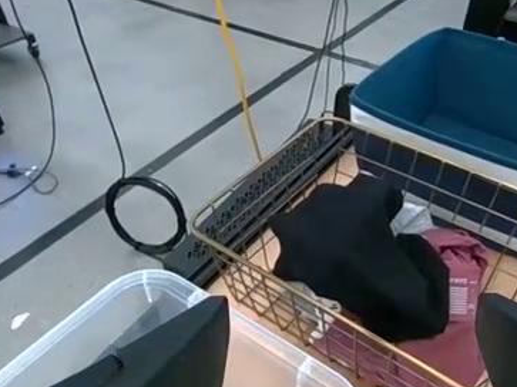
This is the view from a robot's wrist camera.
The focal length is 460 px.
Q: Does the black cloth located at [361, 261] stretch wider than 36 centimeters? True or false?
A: False
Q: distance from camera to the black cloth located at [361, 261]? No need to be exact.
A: 35 centimeters
